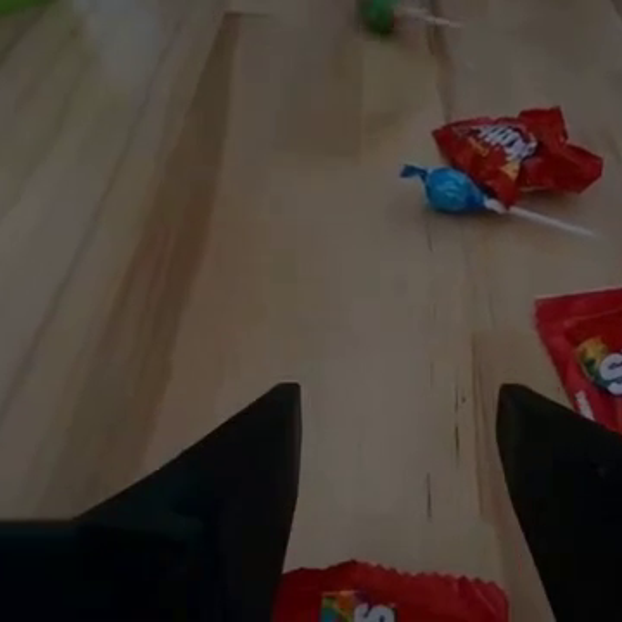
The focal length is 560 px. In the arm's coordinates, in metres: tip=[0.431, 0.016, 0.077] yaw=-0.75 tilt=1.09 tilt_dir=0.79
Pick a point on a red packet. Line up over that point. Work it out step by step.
Red packet: at (379, 593)
Going straight down, the gripper lands at: (379, 550)
Offset right in the image ≈ -0.001 m
Offset up in the image ≈ -0.015 m
Image right, in the arm's axes = (cos(yaw), sin(yaw)) = (cos(-0.75), sin(-0.75)) = (0.732, -0.682)
Image up, in the arm's axes = (-sin(yaw), cos(yaw)) = (0.682, 0.732)
Move = offset right × image right + offset up × image up = -0.001 × (0.732, -0.682) + (-0.015) × (0.682, 0.732) = (-0.011, -0.010) m
Target = tip + move = (0.431, 0.016) + (-0.011, -0.010) = (0.420, 0.006) m
Length of the move = √((-0.011)² + (-0.010)²) = 0.015 m
Already lined up (within 0.02 m)? 0.015 < 0.02, so yes
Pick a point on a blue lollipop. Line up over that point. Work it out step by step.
Blue lollipop: at (453, 190)
Going straight down, the gripper lands at: (379, 550)
Offset right in the image ≈ 0.036 m
Offset up in the image ≈ 0.149 m
Image right, in the arm's axes = (cos(yaw), sin(yaw)) = (cos(-0.75), sin(-0.75)) = (0.732, -0.682)
Image up, in the arm's axes = (-sin(yaw), cos(yaw)) = (0.682, 0.732)
Move = offset right × image right + offset up × image up = 0.036 × (0.732, -0.682) + 0.149 × (0.682, 0.732) = (0.128, 0.085) m
Target = tip + move = (0.431, 0.016) + (0.128, 0.085) = (0.559, 0.101) m
Length of the move = √(0.128² + 0.085²) = 0.154 m
Already lined up (within 0.02 m)? 0.154 ≥ 0.02, so no
